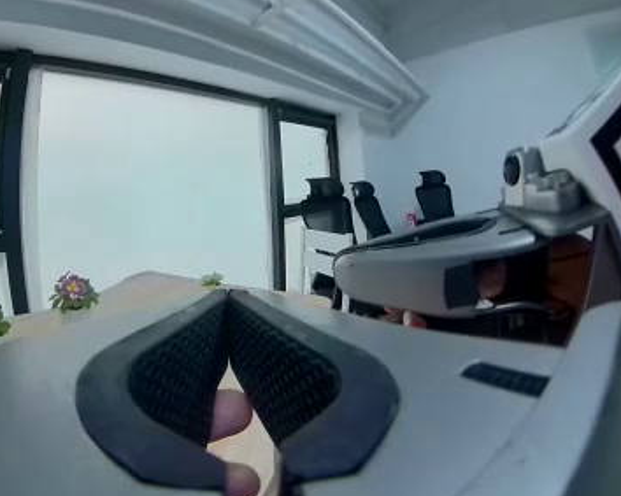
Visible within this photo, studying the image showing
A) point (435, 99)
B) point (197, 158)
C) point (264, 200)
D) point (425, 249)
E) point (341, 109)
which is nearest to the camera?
point (425, 249)

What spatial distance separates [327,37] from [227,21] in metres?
0.659

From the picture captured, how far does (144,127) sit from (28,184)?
703mm

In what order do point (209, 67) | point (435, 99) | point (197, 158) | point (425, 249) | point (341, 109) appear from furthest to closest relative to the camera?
point (435, 99) → point (341, 109) → point (197, 158) → point (209, 67) → point (425, 249)

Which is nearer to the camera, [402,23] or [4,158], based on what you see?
[4,158]

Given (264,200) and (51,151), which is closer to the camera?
(51,151)

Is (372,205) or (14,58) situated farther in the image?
(372,205)

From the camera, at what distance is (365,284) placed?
14.7 centimetres

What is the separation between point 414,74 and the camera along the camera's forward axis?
2.778m

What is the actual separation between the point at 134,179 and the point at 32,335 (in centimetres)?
99.6

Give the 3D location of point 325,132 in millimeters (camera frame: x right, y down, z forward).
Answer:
(191, -1112, 2490)

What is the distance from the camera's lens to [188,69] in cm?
109.9

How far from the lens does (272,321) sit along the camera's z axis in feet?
0.308

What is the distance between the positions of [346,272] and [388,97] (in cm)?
312.4

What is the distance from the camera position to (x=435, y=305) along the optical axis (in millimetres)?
128

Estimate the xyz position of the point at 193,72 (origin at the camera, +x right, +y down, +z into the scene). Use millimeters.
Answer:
(-613, -972, 1150)

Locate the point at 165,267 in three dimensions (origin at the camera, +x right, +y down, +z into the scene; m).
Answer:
(-0.829, 0.153, 1.436)

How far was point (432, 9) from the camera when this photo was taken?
238.8 centimetres

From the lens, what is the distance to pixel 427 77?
272.2cm

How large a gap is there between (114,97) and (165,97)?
0.320 meters

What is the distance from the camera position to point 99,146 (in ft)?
3.203

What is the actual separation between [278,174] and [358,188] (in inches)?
30.17

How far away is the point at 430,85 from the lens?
272.9 centimetres
